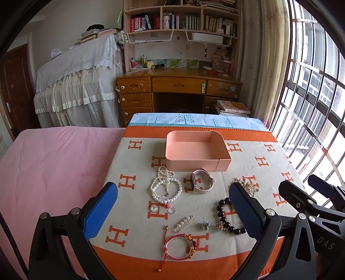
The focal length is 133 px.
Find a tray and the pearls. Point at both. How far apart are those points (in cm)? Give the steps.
Tray: pixel (197, 164), depth: about 34.2 cm
Pearls: pixel (165, 186), depth: about 32.7 cm
Difference in the image plane: about 9.8 cm
Depth difference = 34.2 - 32.7 = 1.5 cm
Distance = sqrt(difference in the image plane^2 + depth difference^2) = sqrt(9.8^2 + 1.5^2) = 9.9 cm
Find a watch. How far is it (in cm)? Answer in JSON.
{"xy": [201, 181], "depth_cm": 33.7}
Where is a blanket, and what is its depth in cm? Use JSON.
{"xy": [269, 150], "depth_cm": 42.0}
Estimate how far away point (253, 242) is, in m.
0.20
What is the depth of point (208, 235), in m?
0.23
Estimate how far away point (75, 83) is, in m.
1.01
